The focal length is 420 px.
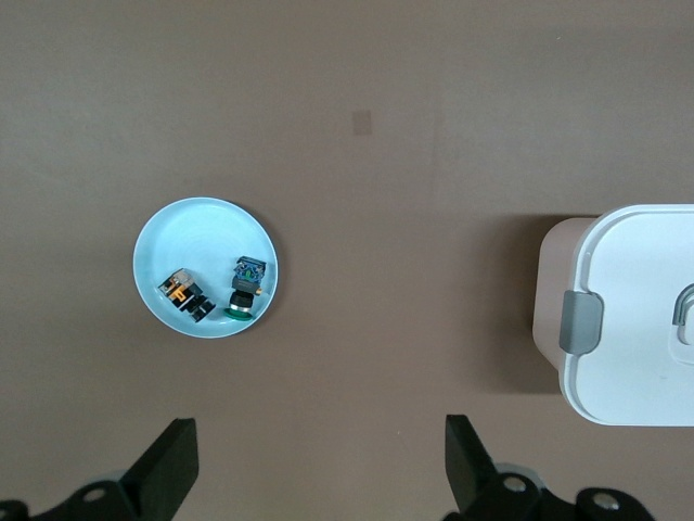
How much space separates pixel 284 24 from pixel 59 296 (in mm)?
460

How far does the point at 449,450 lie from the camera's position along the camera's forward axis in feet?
0.472

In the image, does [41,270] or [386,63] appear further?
[41,270]

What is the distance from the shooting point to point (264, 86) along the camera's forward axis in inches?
20.35

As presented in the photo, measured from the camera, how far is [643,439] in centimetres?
62.2

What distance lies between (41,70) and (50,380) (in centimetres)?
40.7

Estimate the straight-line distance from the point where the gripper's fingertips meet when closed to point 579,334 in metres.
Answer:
0.352

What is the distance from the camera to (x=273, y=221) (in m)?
0.548

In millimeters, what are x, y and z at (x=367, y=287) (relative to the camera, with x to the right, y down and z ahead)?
(22, 29, 568)

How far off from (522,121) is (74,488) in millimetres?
812

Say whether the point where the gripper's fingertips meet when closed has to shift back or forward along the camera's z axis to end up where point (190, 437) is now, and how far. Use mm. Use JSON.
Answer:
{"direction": "back", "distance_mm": 18}

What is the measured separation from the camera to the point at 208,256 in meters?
0.553

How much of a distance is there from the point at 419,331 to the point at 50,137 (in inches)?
21.16

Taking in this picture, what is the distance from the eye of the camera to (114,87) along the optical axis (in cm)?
51.3

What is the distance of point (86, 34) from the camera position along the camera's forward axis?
0.501 meters

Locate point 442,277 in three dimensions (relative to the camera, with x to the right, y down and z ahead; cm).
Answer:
(12.5, 1.6, 56.8)

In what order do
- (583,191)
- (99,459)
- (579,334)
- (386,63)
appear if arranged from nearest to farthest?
(579,334), (386,63), (583,191), (99,459)

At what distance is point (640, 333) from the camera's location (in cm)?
42.2

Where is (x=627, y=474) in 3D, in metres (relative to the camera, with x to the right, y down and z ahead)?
(0.420, 0.318, 0.633)

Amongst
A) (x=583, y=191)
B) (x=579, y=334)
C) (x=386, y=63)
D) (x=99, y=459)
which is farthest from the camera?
(x=99, y=459)

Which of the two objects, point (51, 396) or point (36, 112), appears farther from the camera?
point (51, 396)

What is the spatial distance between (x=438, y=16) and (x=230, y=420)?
0.601 meters

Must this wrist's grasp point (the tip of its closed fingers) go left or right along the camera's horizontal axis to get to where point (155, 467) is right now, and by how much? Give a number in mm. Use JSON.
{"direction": "left", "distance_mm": 45}

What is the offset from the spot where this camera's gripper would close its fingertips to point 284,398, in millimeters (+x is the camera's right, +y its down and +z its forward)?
(-83, 127, 431)

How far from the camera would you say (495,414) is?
1.995ft

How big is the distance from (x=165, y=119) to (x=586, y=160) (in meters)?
0.540

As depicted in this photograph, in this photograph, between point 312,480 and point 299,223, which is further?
point 312,480
